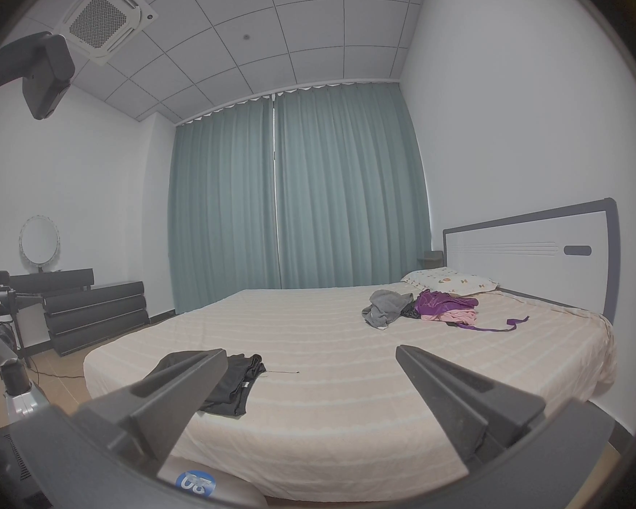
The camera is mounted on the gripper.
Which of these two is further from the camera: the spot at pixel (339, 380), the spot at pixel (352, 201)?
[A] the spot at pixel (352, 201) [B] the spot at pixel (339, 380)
[A]
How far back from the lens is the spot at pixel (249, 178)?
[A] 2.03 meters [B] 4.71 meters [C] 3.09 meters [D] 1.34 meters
[A]
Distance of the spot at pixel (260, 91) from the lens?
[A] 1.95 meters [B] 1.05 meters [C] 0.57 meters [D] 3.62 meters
[A]
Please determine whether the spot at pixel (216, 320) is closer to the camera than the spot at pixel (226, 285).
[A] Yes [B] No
[A]
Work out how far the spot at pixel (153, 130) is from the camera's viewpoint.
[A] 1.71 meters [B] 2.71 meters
[A]
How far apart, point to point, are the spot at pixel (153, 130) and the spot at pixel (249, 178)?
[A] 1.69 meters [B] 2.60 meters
[A]
